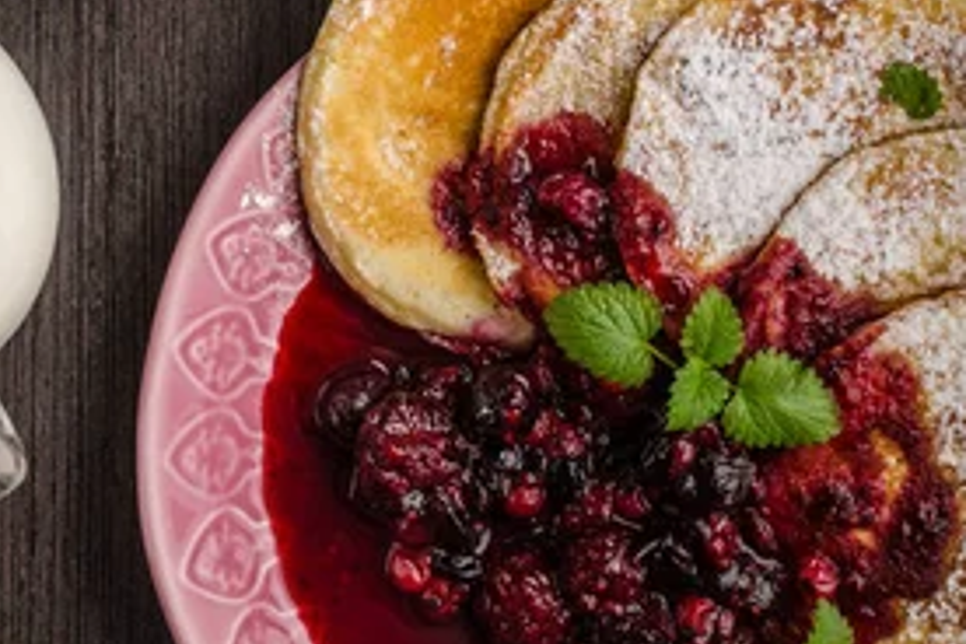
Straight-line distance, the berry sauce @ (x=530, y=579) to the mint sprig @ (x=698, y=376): 1.9 inches.
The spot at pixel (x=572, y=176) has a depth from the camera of 24.6 inches.
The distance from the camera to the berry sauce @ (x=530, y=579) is 24.4 inches.
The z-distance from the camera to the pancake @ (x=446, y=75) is 25.1 inches.
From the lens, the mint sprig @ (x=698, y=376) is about 24.0 inches away.
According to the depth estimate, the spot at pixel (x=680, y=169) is 24.7 inches from the camera.
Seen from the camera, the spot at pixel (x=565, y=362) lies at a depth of 24.8 inches.
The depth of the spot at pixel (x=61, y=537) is 25.3 inches.
